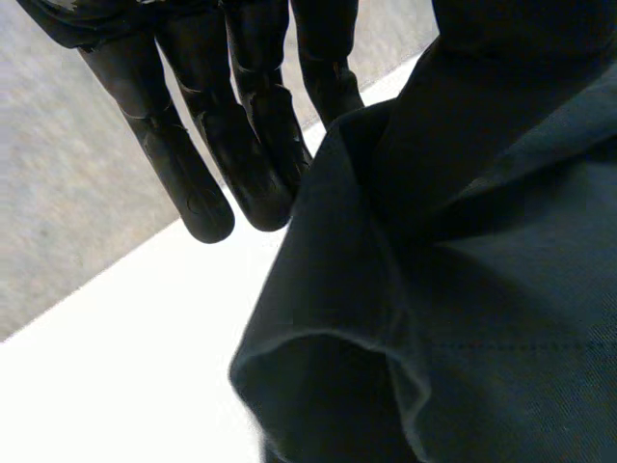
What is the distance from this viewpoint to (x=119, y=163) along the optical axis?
0.600m

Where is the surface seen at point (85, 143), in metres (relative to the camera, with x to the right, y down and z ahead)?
(-0.341, -0.139, 0.571)

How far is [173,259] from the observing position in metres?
0.503

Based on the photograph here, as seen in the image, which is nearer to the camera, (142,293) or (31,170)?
(142,293)

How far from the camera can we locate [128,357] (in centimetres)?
35.3

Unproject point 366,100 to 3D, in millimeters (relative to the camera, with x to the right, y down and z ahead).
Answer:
(113, -263, 742)

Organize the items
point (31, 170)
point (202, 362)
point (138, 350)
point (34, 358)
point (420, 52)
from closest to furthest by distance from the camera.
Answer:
1. point (202, 362)
2. point (138, 350)
3. point (34, 358)
4. point (31, 170)
5. point (420, 52)

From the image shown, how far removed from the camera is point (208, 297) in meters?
0.373

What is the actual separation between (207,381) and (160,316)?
0.137m

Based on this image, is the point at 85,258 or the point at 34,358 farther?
the point at 85,258

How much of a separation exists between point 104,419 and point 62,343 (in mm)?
207

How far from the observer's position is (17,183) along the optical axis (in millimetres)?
535

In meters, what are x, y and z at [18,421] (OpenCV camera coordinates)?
(-0.272, 0.175, 0.352)

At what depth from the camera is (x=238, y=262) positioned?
402mm

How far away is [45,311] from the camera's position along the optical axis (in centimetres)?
58.1

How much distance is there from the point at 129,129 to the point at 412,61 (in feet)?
2.044

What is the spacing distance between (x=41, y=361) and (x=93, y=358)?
0.359 feet

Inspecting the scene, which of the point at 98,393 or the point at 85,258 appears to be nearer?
the point at 98,393

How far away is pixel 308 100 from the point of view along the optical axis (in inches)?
29.92

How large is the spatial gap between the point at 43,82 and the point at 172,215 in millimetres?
261

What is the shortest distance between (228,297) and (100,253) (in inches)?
14.37

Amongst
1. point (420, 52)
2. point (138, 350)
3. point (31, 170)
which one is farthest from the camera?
point (420, 52)

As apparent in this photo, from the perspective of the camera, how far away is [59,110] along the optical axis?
54.6cm
